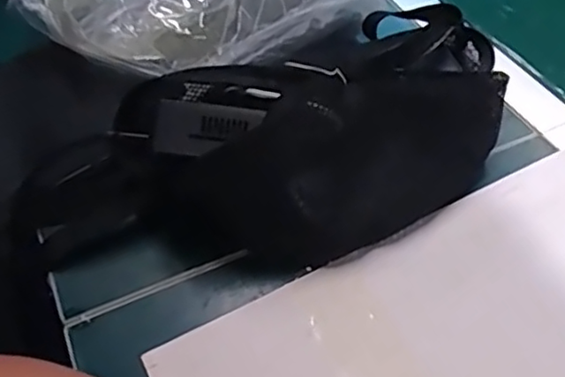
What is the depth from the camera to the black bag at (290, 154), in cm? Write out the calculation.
Edges: (16, 225), (509, 77)
Physical size across the line of sight ≈ 33.6 cm
Size in pixels = √((509 − 16)² + (225 − 77)²) = 515 px
Focal length ≈ 650 px
Distance from the camera = focal length × physical size / size in pixels = 650 × 33.6 / 515 = 42.4 cm
